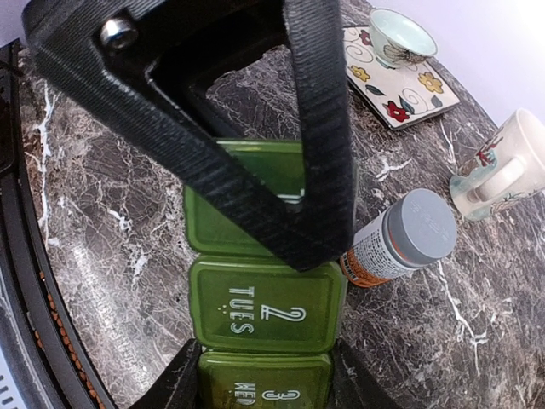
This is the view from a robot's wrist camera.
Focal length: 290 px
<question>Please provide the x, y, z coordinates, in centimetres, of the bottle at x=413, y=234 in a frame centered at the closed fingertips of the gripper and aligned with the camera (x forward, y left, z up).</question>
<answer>(7.5, -9.4, 3.3)</answer>
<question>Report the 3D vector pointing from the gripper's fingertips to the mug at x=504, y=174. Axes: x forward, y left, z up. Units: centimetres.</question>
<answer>(11.2, -22.1, 8.0)</answer>
